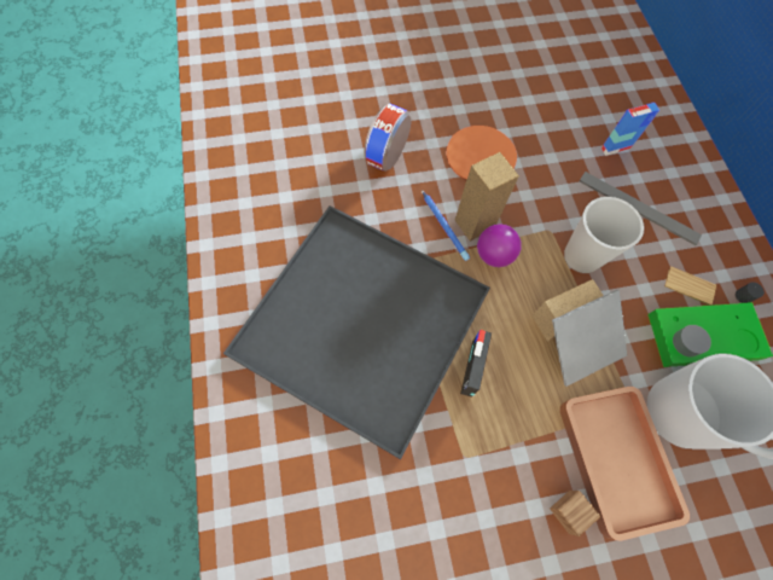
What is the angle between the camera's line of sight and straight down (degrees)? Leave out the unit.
22
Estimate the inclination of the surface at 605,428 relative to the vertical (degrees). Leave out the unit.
90
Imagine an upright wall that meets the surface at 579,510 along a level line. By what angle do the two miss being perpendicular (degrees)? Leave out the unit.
0
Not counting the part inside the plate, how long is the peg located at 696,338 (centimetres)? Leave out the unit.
2
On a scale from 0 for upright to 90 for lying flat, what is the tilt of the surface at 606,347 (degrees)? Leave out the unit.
47
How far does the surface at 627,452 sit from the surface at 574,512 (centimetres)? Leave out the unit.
11
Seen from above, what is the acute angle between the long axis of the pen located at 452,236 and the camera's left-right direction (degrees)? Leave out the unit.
62
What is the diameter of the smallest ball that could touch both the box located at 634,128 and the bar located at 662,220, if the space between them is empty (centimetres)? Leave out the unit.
5
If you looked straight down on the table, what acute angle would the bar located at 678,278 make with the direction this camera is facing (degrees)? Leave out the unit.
68
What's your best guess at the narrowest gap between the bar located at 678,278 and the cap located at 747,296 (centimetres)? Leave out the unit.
3
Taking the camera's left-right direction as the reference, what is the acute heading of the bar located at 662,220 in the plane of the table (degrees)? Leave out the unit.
35
